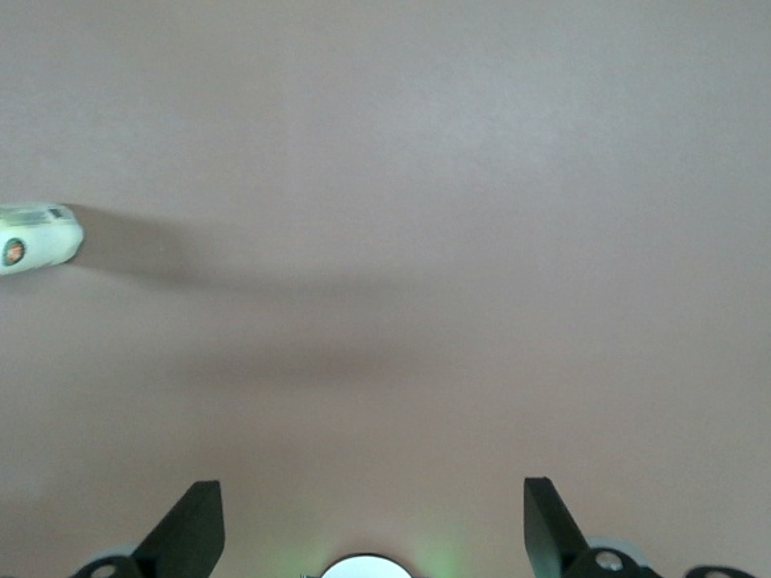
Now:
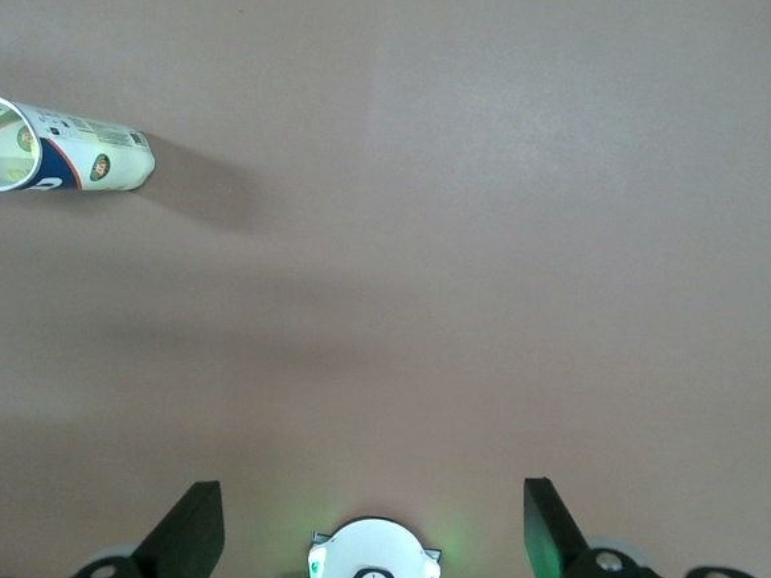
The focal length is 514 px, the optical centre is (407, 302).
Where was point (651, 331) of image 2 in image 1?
[613, 329]
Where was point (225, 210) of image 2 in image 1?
[161, 269]
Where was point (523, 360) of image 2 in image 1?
[485, 377]
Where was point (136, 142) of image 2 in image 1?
[57, 217]
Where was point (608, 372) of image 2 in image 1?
[576, 377]
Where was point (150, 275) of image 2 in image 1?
[98, 344]
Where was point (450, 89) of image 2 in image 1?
[365, 114]
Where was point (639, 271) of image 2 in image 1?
[591, 270]
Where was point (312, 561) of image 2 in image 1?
out of view
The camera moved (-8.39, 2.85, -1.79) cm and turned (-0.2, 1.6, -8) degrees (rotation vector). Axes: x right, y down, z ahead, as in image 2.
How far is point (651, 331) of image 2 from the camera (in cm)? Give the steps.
Same point in image 1: (613, 329)
Lens distortion: small
With the camera's turn undone = (613, 329) rotated by (0.2, -1.6, 8) degrees = (591, 354)
Shift in x = 591 - 651 = -60 px
Pixels from centre = 591 - 407 = 184 px
Depth = (focal length * move right - pixels from centre * move ahead) / shift = (514 * (-8.39) - 184 * (-1.79)) / (-60) = (-4312.46 - (-329.36)) / (-60) = -3983.1 / (-60) = 66.4 cm
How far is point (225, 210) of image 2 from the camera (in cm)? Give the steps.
Same point in image 1: (161, 269)
Lens distortion: small
With the camera's turn undone = (161, 269) rotated by (0.2, -1.6, 8) degrees = (150, 231)
Shift in x = 150 - 225 = -75 px
Pixels from centre = 150 - 407 = -257 px
Depth = (focal length * move right - pixels from centre * move ahead) / shift = (514 * (-8.39) - (-257) * (-1.79)) / (-75) = (-4312.46 - 460.03) / (-75) = -4772.49 / (-75) = 63.6 cm
